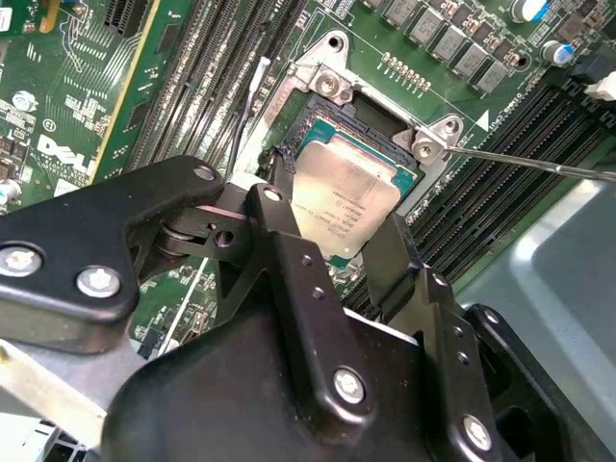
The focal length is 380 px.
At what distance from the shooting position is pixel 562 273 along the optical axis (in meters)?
0.155

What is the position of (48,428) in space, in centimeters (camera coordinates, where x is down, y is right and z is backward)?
(11.7, -15.0, -21.9)

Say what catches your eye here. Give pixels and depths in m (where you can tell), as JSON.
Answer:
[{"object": "black square socket", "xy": [362, 133], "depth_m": 0.152}, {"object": "small flat square cpu", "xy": [348, 197], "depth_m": 0.150}, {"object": "thin wire lever", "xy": [518, 161]}]

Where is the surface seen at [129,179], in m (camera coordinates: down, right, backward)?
(-0.011, -0.042, -0.090)

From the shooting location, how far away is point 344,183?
147 millimetres

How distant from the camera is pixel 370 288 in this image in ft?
0.480

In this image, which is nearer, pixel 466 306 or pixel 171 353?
pixel 171 353

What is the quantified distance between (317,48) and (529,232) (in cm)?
12.6

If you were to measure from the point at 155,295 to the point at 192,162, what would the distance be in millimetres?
117

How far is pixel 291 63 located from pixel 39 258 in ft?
0.361

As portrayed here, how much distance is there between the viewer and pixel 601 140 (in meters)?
0.151

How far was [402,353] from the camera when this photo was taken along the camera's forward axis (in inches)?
3.50

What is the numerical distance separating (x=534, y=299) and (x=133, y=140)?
17.7cm

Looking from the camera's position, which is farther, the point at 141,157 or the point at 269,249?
the point at 141,157

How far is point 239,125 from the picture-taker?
0.151 m

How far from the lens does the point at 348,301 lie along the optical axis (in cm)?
19.7

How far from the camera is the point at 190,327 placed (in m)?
0.213

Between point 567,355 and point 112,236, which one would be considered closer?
point 112,236
